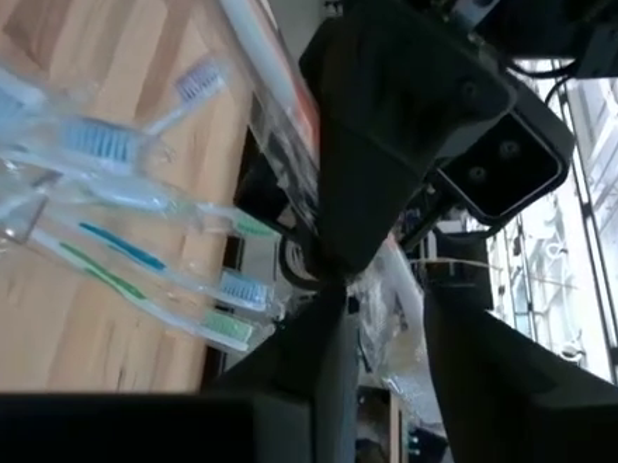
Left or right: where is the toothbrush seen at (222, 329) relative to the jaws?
Left

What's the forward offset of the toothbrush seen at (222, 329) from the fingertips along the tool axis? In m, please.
Roughly 0.121 m

